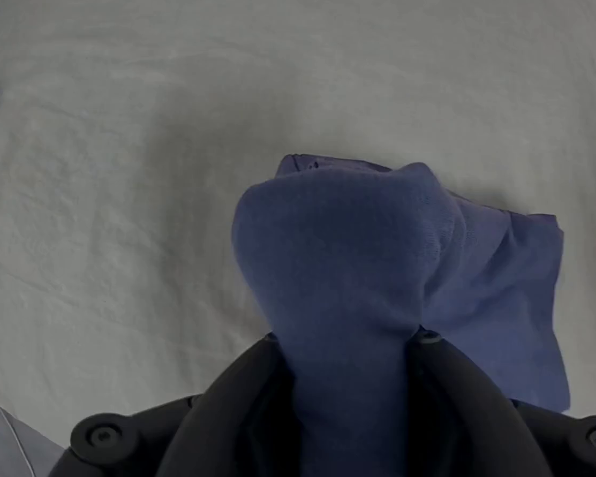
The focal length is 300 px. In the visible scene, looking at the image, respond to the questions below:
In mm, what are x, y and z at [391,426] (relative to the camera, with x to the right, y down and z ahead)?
(25, 58, 79)

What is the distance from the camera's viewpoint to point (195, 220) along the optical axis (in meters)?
0.17

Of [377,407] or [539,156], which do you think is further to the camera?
[539,156]

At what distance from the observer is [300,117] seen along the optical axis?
0.602ft

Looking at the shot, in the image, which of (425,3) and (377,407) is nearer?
(377,407)

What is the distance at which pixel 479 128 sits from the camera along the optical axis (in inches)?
7.62

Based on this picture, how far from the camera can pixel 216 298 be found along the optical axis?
166 mm

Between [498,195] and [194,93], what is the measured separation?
0.747ft

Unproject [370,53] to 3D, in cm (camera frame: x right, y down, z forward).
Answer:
(5.1, -14.0, 19.5)

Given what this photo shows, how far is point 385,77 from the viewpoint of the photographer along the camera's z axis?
0.19 metres

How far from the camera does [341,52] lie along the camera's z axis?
193 mm

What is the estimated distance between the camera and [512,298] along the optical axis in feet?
0.56

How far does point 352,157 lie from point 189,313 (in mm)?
135

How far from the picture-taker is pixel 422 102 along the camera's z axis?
0.19 metres

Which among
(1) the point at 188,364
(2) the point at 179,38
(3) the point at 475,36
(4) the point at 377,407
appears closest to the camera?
(4) the point at 377,407

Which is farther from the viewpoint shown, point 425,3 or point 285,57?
point 425,3

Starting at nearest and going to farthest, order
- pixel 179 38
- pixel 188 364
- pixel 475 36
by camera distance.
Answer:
1. pixel 188 364
2. pixel 179 38
3. pixel 475 36

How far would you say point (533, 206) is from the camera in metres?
0.19

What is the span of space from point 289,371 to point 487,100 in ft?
0.81

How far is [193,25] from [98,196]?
0.467 ft

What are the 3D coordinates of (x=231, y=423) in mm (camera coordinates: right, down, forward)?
(-16, 42, 61)

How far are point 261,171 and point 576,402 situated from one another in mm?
327

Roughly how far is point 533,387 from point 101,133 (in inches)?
14.09
